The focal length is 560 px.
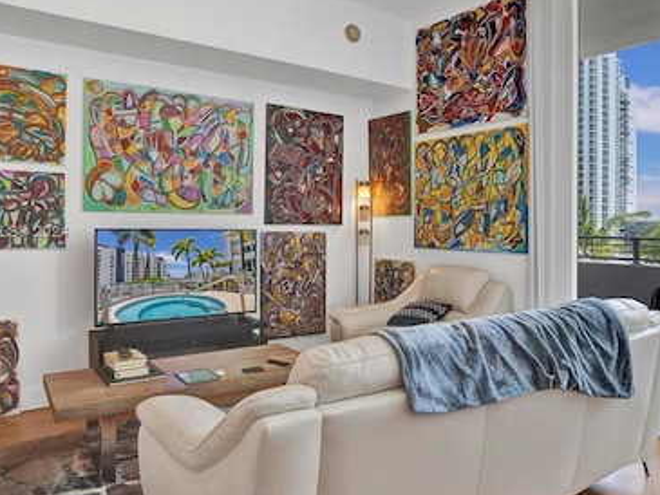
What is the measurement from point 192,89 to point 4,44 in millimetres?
1200

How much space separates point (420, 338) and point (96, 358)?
9.23 feet

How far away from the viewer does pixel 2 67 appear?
155 inches

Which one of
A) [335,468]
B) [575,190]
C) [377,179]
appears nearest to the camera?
[335,468]

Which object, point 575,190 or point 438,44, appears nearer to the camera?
point 575,190

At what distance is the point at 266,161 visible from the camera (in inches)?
194

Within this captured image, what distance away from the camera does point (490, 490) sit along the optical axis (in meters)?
1.85

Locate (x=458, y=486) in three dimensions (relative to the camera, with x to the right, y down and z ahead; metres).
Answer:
(0.41, 0.76, 1.75)

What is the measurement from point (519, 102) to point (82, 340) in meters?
3.56

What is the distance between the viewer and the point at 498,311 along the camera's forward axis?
3895mm

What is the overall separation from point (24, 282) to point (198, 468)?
9.74 feet

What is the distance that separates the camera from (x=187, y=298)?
436 centimetres

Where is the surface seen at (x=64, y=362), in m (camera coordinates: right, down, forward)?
(-1.79, 0.79, 4.21)

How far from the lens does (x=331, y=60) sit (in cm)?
454

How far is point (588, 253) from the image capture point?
14.2 ft

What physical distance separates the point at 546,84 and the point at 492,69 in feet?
1.89

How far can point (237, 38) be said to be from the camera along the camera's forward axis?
4.13 meters

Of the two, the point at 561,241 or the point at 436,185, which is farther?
the point at 436,185

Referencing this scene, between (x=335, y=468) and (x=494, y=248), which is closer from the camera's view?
(x=335, y=468)

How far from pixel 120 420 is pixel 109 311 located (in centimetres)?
78

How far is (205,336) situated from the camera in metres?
4.29

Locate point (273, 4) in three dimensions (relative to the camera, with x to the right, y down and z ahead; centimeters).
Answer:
(-40, -183, 428)

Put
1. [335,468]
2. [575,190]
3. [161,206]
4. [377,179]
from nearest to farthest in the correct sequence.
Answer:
[335,468] < [575,190] < [161,206] < [377,179]
